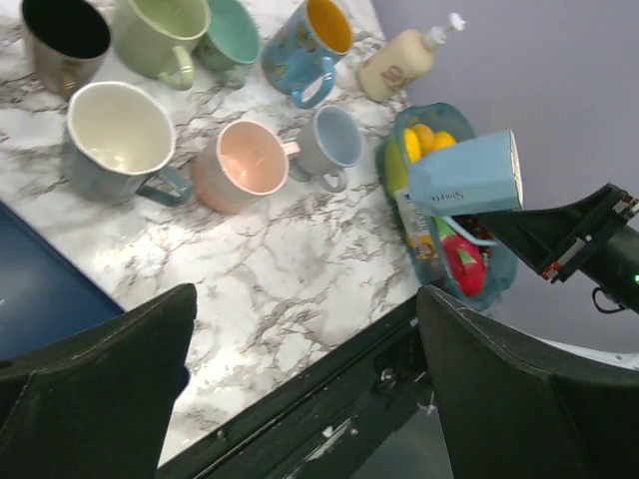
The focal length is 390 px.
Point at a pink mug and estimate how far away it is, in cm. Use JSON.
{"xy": [241, 169], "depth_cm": 48.7}
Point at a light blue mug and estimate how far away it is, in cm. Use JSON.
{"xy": [318, 160], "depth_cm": 50.6}
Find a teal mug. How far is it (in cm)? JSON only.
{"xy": [230, 47], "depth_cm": 51.1}
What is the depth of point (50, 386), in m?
0.07
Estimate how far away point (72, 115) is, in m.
0.30
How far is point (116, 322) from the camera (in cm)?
10.3
